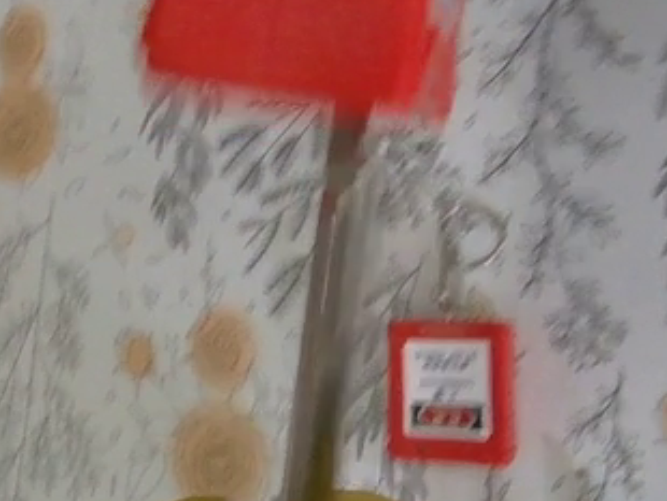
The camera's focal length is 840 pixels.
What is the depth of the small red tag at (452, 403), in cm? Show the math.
Actual size ≈ 4.4 cm
Edge pixels: (452, 321), (452, 463)
Size in pixels = 463 - 321 = 142 px
Distance = focal length × actual size / size in pixels = 840 × 4.4 / 142 = 26.0 cm
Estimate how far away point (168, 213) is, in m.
0.34
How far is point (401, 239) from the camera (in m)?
0.30
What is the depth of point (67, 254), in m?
0.36
